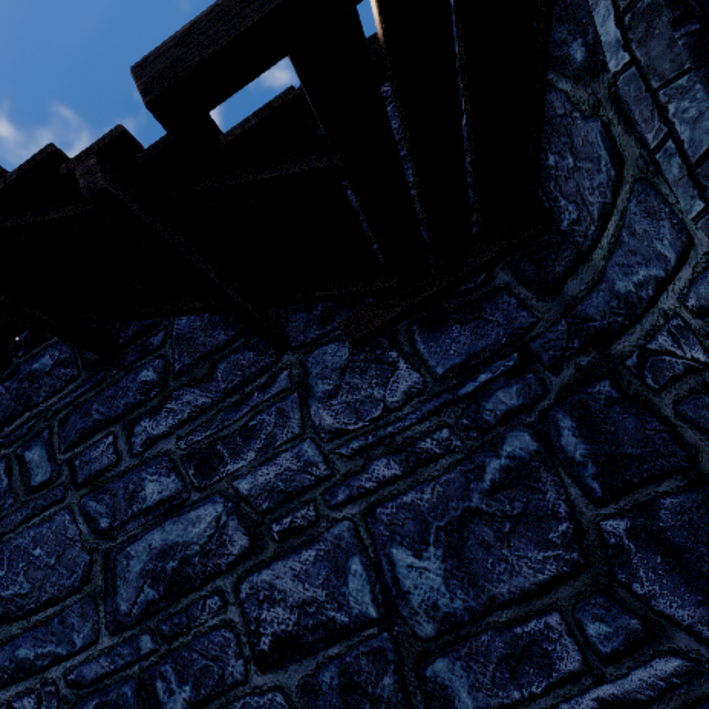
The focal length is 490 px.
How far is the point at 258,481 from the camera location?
10.4 feet

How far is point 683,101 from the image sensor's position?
4.53ft

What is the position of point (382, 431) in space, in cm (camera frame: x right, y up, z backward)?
(17, -49, -304)

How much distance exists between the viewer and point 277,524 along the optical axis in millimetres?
3030

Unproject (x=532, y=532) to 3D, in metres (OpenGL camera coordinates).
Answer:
(0.96, -0.98, -2.60)

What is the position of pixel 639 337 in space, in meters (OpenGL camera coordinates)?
(1.40, 0.07, -2.46)

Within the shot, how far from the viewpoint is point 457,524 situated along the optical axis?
107 inches

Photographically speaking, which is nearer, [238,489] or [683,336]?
[683,336]

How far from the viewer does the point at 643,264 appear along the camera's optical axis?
2.13m

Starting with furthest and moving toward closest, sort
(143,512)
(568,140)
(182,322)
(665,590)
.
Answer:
(182,322)
(143,512)
(665,590)
(568,140)

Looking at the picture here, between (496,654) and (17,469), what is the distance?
3775mm

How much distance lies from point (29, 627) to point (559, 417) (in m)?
3.87

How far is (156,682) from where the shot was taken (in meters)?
2.90

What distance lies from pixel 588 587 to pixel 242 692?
6.78 feet

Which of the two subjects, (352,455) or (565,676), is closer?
(565,676)

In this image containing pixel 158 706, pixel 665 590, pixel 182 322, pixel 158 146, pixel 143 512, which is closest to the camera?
pixel 158 146

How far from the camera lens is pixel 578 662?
233 cm

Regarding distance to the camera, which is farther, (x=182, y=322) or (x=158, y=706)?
(x=182, y=322)

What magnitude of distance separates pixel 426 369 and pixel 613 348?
104 centimetres

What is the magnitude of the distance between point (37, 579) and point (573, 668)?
3597 mm

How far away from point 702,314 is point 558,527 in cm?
128

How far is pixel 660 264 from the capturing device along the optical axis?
202 cm

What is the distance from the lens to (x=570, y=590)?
245cm
